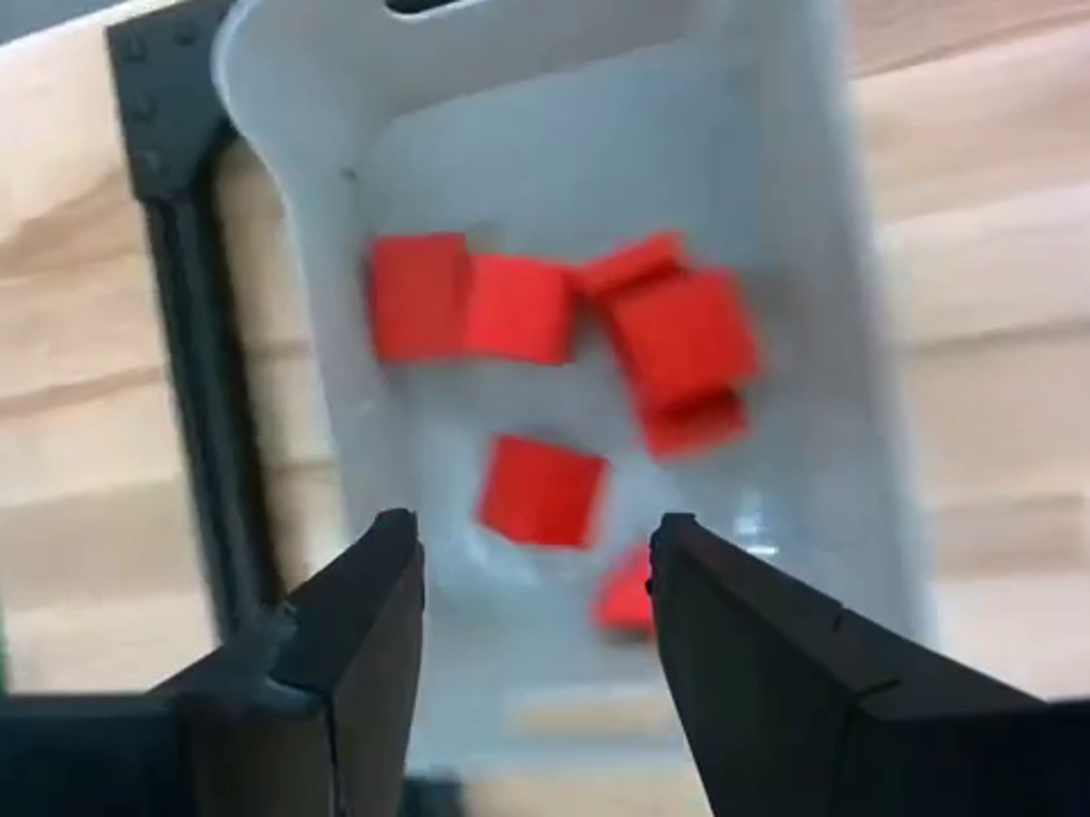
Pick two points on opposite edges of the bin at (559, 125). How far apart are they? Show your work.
Actual size: about 14.1 cm
Edges: (328, 397), (881, 315)
Apparent size = sqrt((881 - 328)^2 + (397 - 315)^2) = 559 px
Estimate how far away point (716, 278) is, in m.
0.19
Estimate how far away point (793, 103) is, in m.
0.18
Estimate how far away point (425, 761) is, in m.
0.26
